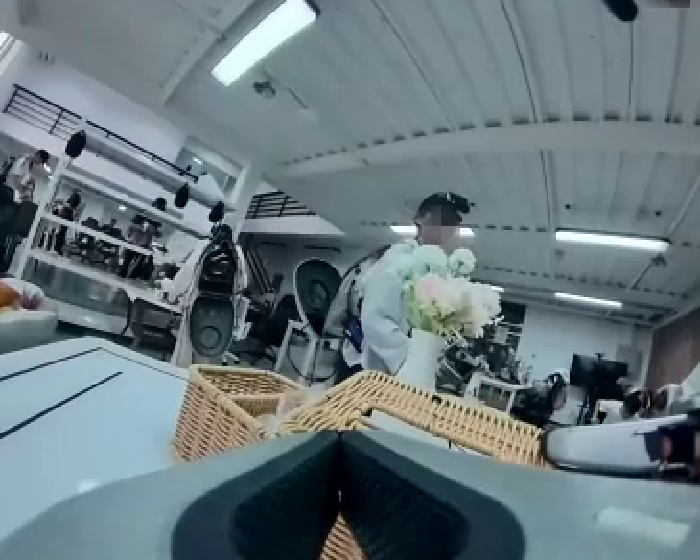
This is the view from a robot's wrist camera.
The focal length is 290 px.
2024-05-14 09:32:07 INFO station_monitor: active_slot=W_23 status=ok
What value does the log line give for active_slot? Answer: The active_slot value is W_23.
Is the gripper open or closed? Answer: It looks closed.
Okay, the box at column 424, row 420 versus pixel column 265, row 112: which one's closer to the camera? Answer: Should be the box at column 424, row 420.
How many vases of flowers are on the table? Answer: There is one vase of flowers.
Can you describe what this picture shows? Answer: A gripper points over a table with wicker baskets and pale flowers in a white vase, while a person in a dark cap stands behind it in a large room with shelves and ceiling lights.
